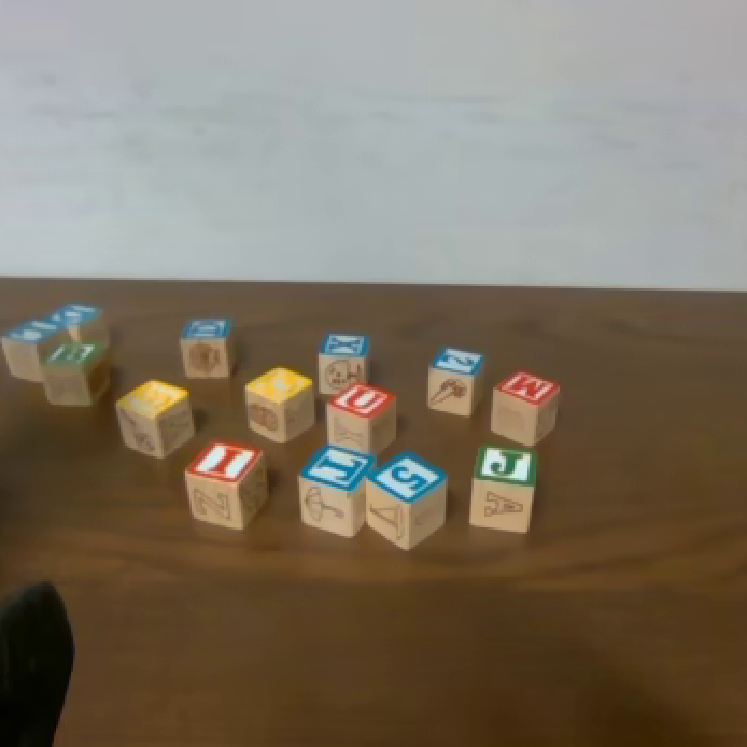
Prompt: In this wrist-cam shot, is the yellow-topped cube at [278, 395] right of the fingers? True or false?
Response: False.

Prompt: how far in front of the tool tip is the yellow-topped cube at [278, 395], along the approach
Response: About 28.9 cm.

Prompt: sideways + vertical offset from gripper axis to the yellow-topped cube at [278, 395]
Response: 7.7 cm to the left and 10.0 cm down.

